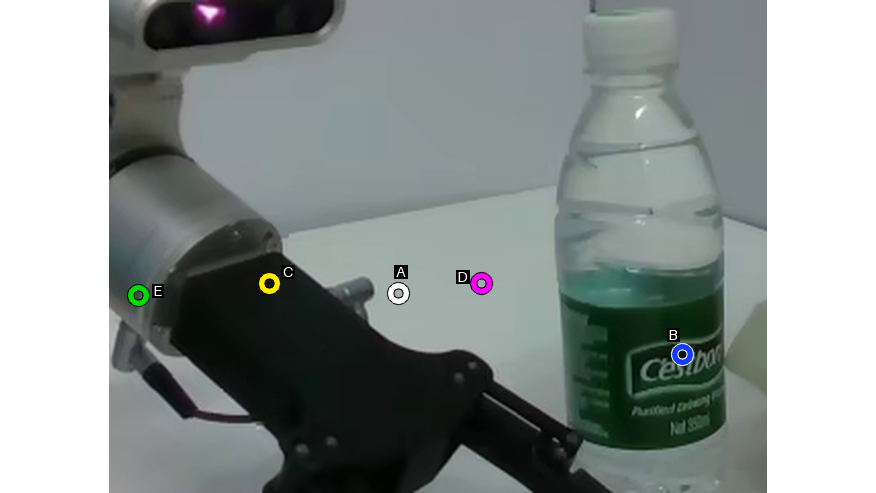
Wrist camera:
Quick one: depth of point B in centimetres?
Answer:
41.9
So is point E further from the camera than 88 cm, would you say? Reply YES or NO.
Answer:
NO
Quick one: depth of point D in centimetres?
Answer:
73.9
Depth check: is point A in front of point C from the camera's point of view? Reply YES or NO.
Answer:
NO
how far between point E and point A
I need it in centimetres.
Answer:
34.9
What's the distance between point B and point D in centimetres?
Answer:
32.6
